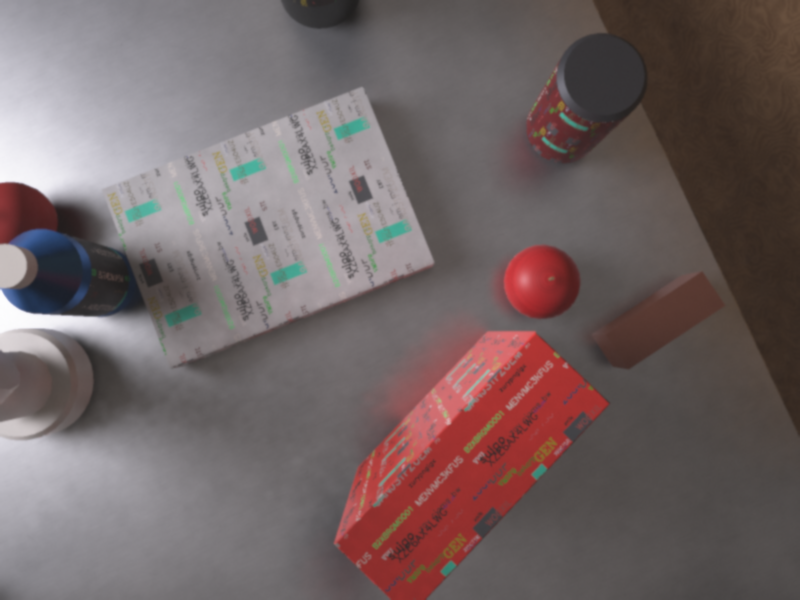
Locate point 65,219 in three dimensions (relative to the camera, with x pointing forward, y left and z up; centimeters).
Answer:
(57.9, 30.2, 7.3)

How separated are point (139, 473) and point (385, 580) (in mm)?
304

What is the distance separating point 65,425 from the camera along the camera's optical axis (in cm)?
55.4

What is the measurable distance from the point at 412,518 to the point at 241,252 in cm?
28.5

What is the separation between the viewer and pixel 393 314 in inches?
22.60

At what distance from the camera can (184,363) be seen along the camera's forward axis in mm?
547

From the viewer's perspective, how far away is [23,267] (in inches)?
17.18

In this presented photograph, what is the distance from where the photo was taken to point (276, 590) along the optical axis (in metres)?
0.563

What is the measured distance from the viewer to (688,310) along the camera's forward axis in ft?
1.751

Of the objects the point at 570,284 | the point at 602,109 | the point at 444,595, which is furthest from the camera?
the point at 444,595

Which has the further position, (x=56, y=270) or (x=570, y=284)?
(x=570, y=284)

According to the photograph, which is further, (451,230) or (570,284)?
(451,230)

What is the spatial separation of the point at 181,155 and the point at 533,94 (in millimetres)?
325

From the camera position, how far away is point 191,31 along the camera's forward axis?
0.587 m

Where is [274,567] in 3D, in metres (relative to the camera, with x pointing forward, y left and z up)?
(0.564, 0.110, -0.235)

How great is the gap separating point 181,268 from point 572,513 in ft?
1.318

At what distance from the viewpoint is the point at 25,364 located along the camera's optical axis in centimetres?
51.1
